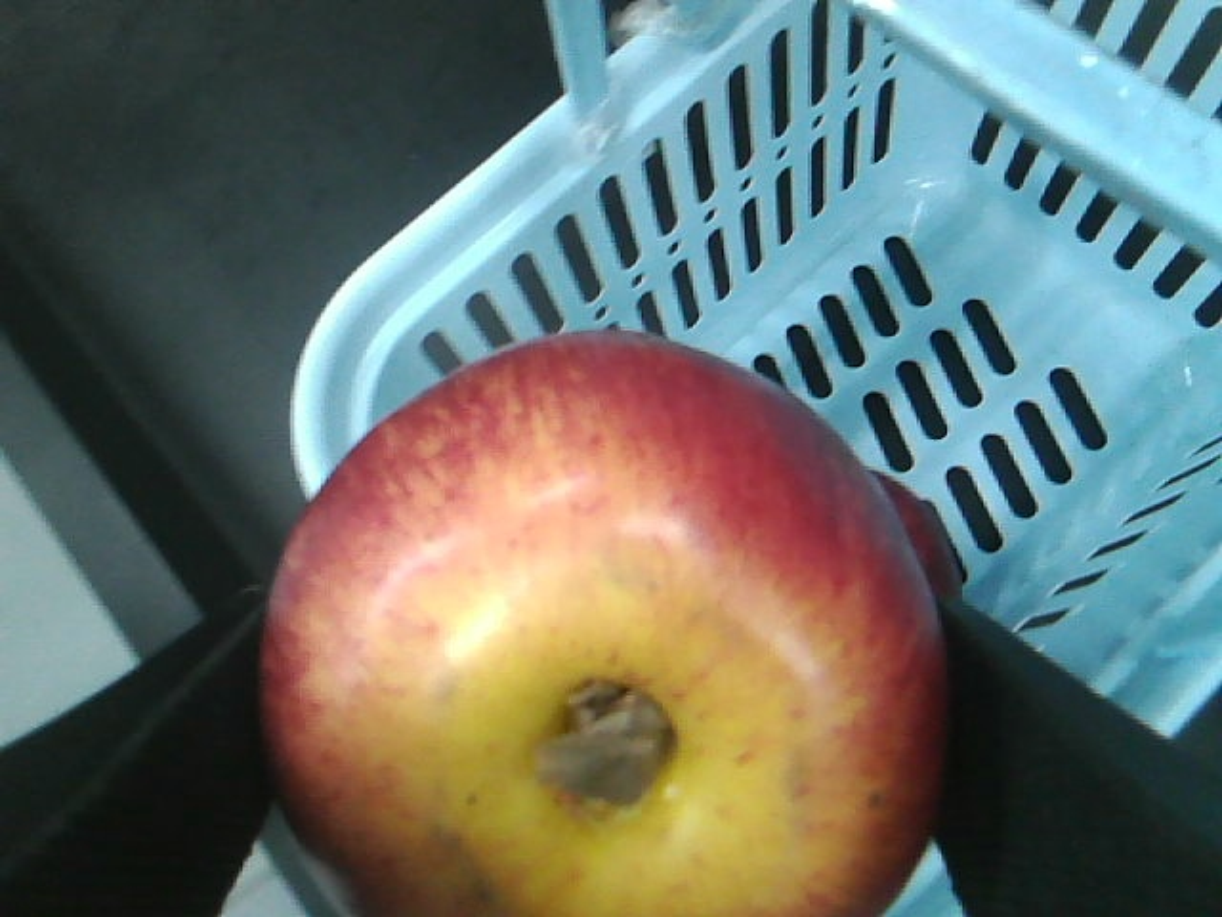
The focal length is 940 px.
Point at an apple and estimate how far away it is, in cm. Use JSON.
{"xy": [604, 658], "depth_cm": 8.8}
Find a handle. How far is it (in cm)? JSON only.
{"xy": [1079, 100], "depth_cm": 14.0}
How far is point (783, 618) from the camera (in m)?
0.090
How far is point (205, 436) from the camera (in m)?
0.397
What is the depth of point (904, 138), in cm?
35.4
